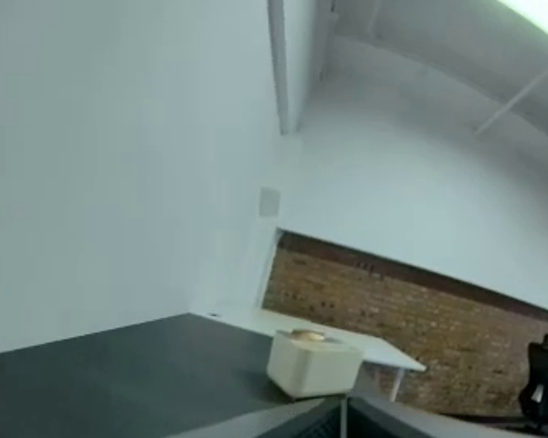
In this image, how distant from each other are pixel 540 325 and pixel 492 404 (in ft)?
3.483

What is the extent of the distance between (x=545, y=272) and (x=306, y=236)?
255.4 cm

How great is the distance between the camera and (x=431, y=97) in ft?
6.838

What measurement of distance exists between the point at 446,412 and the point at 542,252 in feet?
6.537

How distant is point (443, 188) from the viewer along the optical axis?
192.6cm

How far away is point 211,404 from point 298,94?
1.933 m

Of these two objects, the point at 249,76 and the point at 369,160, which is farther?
the point at 369,160

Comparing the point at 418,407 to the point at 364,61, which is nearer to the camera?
the point at 418,407

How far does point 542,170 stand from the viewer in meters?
1.875

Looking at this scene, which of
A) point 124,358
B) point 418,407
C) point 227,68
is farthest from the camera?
point 418,407

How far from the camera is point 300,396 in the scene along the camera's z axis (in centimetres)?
41.6

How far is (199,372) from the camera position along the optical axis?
0.487m

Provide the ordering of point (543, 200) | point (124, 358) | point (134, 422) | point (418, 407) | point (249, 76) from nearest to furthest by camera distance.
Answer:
point (134, 422), point (124, 358), point (249, 76), point (418, 407), point (543, 200)

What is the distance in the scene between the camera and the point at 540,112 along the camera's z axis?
5.065ft

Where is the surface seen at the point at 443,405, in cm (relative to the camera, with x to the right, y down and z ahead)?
(148.8, 167.7, 147.2)

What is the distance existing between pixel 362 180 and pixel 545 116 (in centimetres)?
202.4

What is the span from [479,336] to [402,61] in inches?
104.37

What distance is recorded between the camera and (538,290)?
152.4 cm

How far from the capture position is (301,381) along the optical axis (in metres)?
0.421

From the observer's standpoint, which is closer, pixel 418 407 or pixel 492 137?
pixel 418 407

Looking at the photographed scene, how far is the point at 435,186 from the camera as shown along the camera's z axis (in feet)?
6.358

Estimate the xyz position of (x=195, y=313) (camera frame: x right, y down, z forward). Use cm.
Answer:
(-37.1, 40.8, 108.5)

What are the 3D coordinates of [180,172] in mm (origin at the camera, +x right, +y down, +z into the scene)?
(-301, -154, 833)
